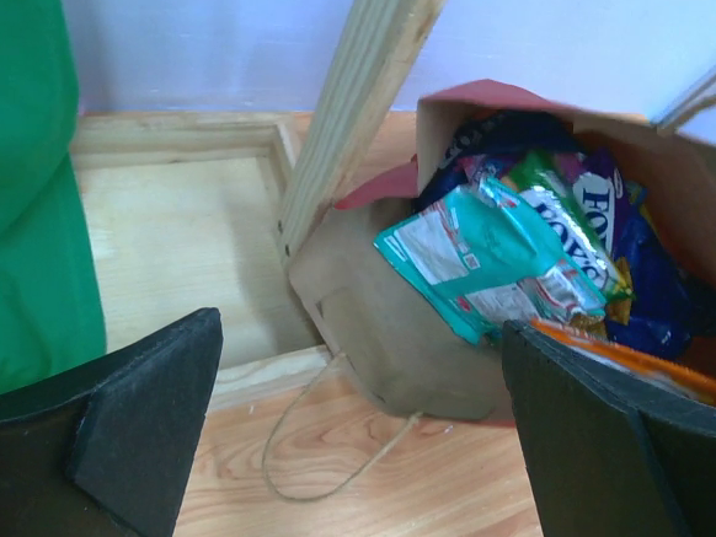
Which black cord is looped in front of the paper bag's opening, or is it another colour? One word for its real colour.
Beige
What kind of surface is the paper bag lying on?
It's lying on a light wood-look floor or tabletop.
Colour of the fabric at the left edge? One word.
Green
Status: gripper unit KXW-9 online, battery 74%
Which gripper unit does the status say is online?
Unit KXW-9
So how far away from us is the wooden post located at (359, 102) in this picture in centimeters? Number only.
25.3
